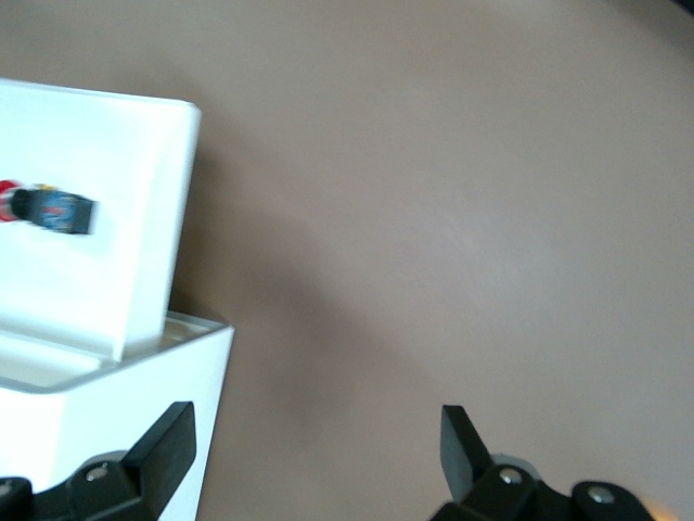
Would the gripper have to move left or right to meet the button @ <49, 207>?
left
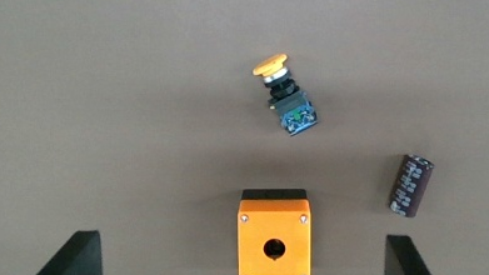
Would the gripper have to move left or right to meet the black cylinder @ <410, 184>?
right
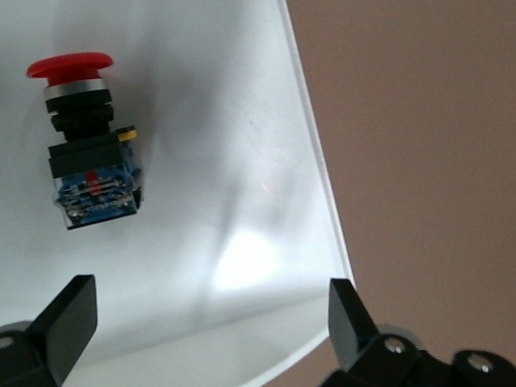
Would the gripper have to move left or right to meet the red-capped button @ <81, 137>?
left
